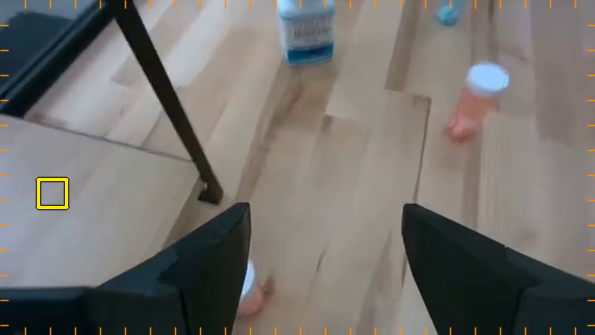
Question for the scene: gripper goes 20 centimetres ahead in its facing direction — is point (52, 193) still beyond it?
nope
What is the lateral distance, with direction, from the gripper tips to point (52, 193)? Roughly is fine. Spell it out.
seventeen centimetres to the left
